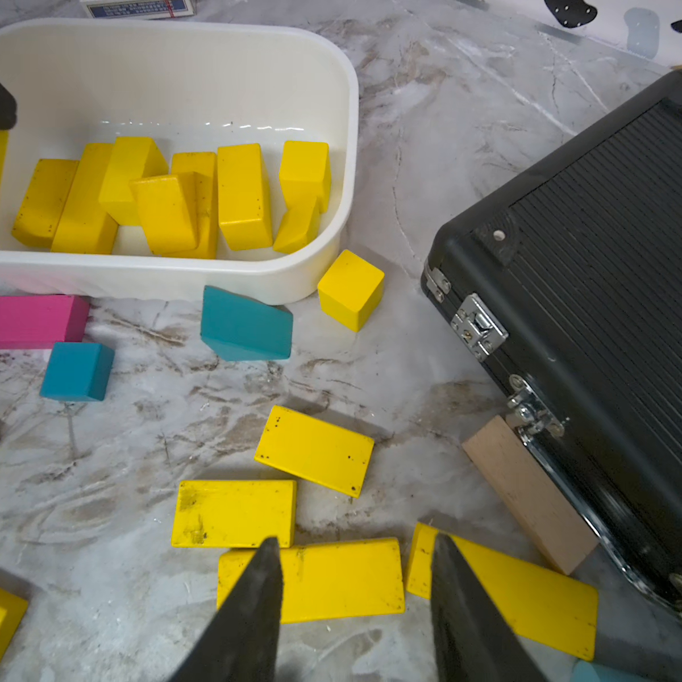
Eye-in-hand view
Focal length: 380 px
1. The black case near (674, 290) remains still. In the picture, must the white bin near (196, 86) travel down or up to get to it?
down
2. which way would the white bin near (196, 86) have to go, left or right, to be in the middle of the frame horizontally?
right
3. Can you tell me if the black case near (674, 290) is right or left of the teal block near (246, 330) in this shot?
right
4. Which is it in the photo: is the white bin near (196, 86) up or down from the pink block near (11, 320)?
up
